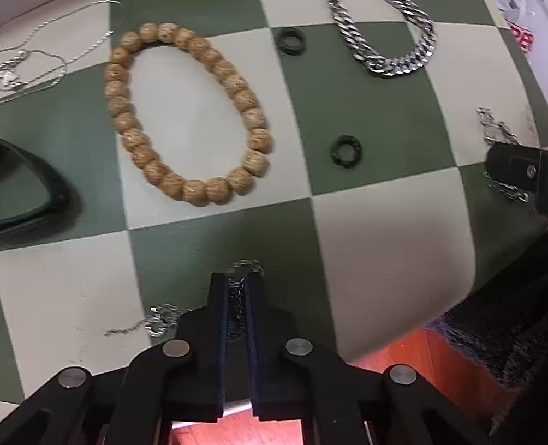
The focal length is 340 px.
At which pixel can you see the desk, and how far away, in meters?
[368, 239], 0.132 meters

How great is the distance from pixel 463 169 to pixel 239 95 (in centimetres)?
10.7

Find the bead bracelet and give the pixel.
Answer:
(185, 110)

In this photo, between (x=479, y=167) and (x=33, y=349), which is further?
(x=479, y=167)

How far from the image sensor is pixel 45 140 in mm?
119

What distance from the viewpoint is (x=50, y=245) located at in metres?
0.118

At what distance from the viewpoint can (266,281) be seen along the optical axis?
127 mm

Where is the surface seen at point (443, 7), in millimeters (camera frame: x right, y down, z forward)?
(100, -116, 142)

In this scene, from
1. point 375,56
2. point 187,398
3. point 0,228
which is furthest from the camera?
point 375,56

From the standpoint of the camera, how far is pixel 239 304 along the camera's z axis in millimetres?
121

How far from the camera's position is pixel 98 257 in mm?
120

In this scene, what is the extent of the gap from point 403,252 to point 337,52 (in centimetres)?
9.1

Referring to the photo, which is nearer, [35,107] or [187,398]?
[187,398]

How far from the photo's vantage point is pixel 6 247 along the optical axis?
11.5cm

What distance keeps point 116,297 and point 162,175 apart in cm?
5.2

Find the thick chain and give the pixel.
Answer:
(381, 28)

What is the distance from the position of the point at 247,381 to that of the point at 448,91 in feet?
0.522

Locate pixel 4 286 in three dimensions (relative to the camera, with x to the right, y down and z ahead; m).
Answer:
(-0.121, 0.033, 0.114)

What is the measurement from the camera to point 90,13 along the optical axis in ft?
0.402

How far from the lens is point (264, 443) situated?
541 millimetres
